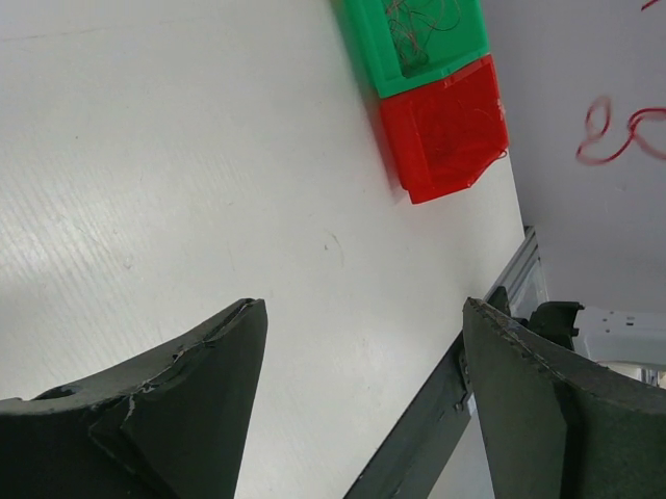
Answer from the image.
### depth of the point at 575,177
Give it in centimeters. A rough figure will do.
78 cm

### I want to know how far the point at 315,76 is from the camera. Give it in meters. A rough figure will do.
0.43 m

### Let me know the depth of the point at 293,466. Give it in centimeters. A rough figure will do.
40 cm

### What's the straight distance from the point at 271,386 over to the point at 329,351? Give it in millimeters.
73 mm

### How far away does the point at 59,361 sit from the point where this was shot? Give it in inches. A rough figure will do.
11 in

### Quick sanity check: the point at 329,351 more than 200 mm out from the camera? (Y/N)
Y

